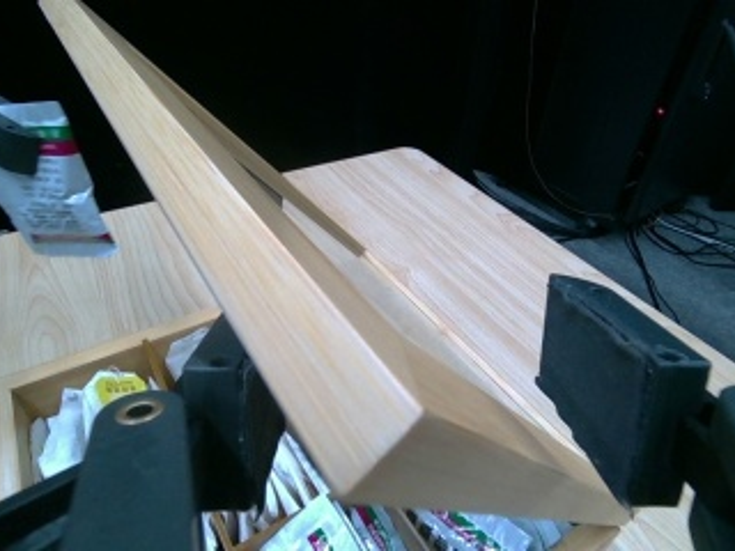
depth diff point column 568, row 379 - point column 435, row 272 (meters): -0.38
